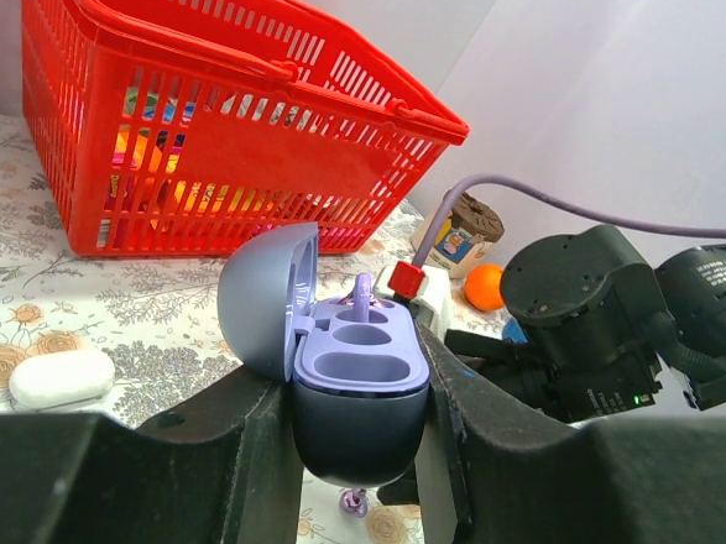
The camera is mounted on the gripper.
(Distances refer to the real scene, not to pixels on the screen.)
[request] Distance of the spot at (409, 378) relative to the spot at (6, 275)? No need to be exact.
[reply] It comes to 45 centimeters.
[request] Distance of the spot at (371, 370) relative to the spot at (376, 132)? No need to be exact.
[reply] It comes to 46 centimeters.
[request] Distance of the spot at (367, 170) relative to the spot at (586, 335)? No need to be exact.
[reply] It comes to 37 centimeters.
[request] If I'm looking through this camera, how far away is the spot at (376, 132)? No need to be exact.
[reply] 53 centimeters from the camera.
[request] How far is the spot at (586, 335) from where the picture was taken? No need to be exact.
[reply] 25 centimeters or so.
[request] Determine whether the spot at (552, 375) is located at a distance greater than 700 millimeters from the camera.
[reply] no
